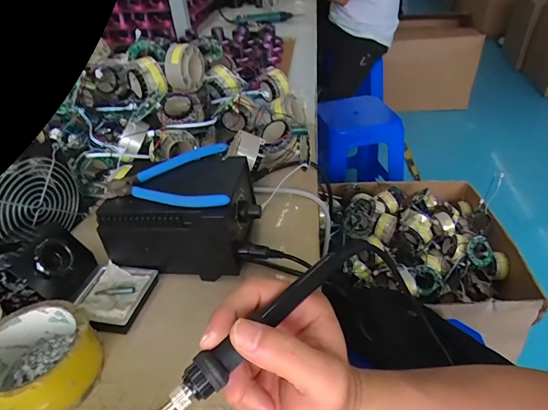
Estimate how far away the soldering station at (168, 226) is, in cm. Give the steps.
Edge pixels: (96, 215), (260, 215)
Physical size: about 18.1 cm
Size in pixels = 260 - 96 = 164 px
Focal length: about 370 px
Distance = focal length * physical size / size in pixels = 370 * 18.1 / 164 = 40.8 cm
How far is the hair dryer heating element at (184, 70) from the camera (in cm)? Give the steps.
Edge pixels: (184, 43), (184, 92)
Physical size: about 7.5 cm
Size in pixels = 92 - 43 = 49 px
Distance = focal length * physical size / size in pixels = 370 * 7.5 / 49 = 56.6 cm
